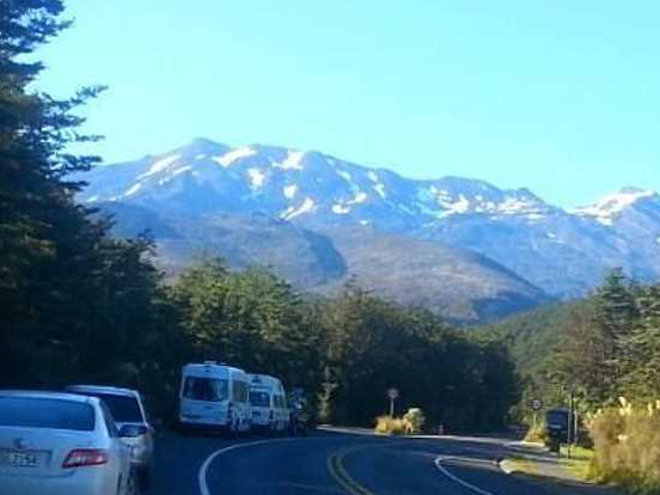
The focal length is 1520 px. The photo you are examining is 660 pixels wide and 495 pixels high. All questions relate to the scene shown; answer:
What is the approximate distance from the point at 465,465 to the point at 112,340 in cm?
1415

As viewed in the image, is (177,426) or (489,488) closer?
(489,488)

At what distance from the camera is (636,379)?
73305 millimetres

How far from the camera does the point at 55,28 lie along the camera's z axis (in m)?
38.3

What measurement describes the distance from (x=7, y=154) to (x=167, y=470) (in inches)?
282

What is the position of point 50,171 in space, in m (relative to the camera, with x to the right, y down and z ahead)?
(-7.40, -2.01, 40.74)

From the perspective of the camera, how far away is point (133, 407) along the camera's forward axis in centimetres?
2463

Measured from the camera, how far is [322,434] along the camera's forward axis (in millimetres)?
78509

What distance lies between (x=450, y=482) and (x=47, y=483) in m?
22.4

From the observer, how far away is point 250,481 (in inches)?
1147

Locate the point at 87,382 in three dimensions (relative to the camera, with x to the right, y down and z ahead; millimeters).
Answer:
(-7956, 4426, 50239)

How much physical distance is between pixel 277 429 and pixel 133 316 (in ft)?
38.4

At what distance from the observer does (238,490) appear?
26.1m

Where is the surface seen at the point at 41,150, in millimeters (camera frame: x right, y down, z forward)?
(-7814, -2633, 41612)

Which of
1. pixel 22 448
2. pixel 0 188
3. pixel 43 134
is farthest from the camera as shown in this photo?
pixel 43 134

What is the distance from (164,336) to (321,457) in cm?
2911

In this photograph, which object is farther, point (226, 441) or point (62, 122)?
point (226, 441)

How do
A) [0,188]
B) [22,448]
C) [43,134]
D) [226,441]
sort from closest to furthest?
[22,448] → [0,188] → [43,134] → [226,441]

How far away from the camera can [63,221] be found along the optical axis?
43047 millimetres

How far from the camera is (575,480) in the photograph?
4398 centimetres

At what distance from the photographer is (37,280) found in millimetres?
40634

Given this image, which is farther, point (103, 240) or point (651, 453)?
point (103, 240)

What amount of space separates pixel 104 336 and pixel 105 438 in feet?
126
